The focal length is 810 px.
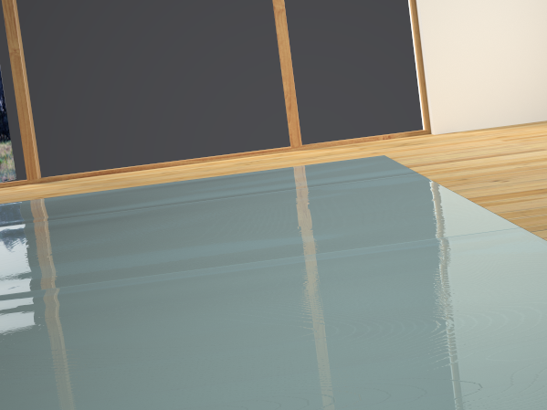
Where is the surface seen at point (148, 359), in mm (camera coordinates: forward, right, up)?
(1360, -204, -251)

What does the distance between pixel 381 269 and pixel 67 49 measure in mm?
4458

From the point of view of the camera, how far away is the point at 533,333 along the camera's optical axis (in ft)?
4.01

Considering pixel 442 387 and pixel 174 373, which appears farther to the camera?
pixel 174 373

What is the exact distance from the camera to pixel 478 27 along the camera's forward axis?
553 cm

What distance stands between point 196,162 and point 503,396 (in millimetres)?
4883

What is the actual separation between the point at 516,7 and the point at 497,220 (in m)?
3.81

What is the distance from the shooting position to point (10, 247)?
2.85 metres

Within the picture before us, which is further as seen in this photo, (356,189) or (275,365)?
(356,189)

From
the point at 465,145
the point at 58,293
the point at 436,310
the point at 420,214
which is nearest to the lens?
the point at 436,310

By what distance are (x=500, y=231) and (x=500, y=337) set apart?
0.82m

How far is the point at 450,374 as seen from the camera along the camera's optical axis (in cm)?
111

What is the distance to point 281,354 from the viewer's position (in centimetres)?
129

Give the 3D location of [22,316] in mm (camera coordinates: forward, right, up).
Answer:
(1787, -538, -237)

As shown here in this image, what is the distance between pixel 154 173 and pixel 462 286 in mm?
4035

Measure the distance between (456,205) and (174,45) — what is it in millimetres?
3642

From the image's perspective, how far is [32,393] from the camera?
4.18 ft

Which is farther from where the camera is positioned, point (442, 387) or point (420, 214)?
point (420, 214)

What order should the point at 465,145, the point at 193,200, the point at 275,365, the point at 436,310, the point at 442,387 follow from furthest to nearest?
the point at 465,145
the point at 193,200
the point at 436,310
the point at 275,365
the point at 442,387

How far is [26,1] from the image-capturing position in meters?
5.66

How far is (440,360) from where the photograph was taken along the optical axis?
1.17m

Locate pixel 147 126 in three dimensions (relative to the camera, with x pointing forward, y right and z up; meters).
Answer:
(5.78, -0.90, 0.56)

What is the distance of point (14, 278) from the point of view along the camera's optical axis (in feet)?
7.35
